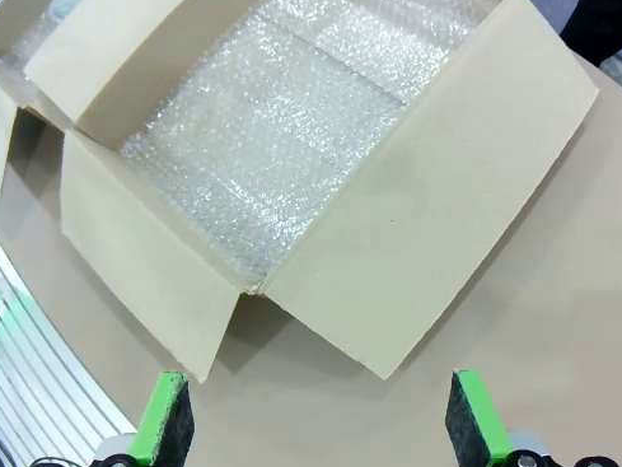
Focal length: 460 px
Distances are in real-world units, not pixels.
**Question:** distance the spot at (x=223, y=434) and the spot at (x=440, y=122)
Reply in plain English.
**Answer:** From the spot at (x=223, y=434) to the spot at (x=440, y=122) it is 33.9 centimetres.

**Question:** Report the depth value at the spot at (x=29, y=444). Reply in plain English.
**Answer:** Relative to the camera, the spot at (x=29, y=444) sits at a depth of 61.4 centimetres.

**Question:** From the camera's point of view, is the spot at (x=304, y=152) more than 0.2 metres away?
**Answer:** Yes.

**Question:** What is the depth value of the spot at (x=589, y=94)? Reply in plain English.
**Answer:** The camera is separated from the spot at (x=589, y=94) by 38.0 centimetres.

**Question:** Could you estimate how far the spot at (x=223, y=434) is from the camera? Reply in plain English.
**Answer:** In this image, the depth of the spot at (x=223, y=434) is roughly 40.6 centimetres.

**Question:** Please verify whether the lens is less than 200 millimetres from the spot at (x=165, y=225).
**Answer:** No.

